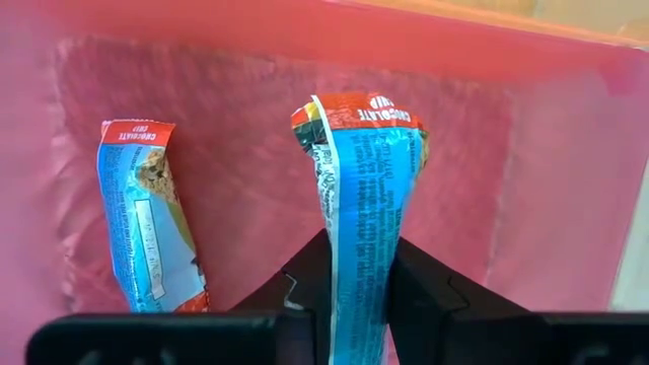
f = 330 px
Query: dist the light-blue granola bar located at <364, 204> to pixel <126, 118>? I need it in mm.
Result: My estimate is 132 millimetres.
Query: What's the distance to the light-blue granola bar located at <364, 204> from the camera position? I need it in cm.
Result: Around 7.6 centimetres.
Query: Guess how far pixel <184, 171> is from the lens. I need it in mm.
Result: Roughly 162 millimetres.
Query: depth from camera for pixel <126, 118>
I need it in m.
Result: The camera is 0.151 metres from pixel <126, 118>.
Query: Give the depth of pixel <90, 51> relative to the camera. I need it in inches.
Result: Approximately 5.6 inches.
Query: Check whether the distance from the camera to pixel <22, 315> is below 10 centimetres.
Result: no
